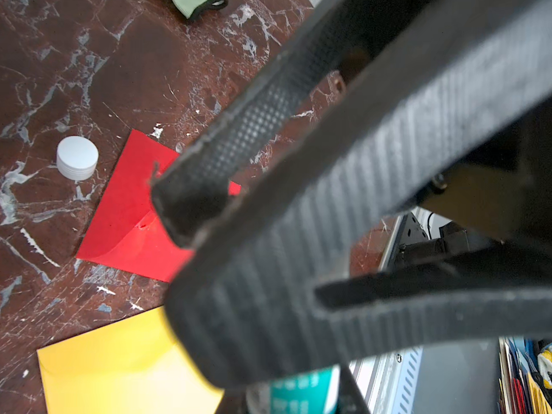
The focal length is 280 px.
Tell me the distance from the camera to the white cap at (77,158). A rough figure will do.

21 cm

Tell me the distance from the camera to point (28,212). A rough figure will do.

20 cm

Tell me the distance from the camera to point (70,146). A rough figure will do.

21 cm

Tell me the distance from the camera to point (120,278). A rough figure will do.

22 cm

Tell me the distance from the camera to point (130,139). A rough figure will do.

26 cm

